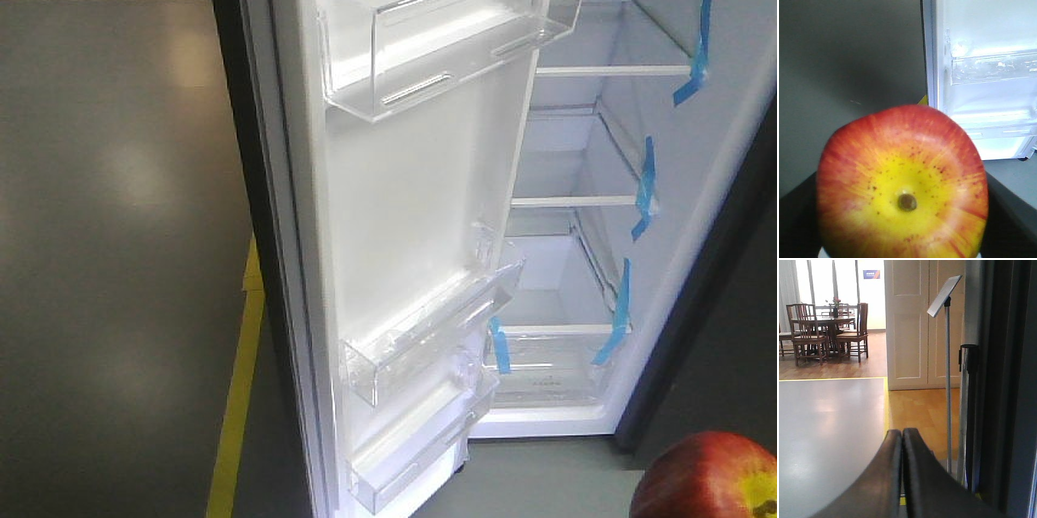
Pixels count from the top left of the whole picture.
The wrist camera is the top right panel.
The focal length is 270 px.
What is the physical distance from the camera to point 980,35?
1.762 ft

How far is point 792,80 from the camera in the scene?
1571 mm

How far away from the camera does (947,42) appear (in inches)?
20.50

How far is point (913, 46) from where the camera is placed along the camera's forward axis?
5.204ft

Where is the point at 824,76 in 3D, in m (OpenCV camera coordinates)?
(-0.494, -0.311, 1.554)

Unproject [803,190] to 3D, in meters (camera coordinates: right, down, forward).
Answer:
(-0.038, 0.022, 0.095)

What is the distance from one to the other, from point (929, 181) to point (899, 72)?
56.81 inches

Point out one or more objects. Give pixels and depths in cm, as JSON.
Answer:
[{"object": "apple", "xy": [902, 161], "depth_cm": 9.6}]

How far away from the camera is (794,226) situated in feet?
0.26

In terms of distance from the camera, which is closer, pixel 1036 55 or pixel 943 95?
pixel 1036 55

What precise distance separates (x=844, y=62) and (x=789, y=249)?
1.62 meters

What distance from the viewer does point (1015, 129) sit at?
0.80 metres

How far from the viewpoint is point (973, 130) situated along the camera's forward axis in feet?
2.61

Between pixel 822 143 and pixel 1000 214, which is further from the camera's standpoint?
pixel 822 143

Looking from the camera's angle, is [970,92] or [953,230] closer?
[953,230]

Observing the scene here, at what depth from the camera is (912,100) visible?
4.525ft

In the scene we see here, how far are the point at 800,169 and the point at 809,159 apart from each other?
0.191 ft

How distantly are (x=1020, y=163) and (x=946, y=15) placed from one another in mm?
867
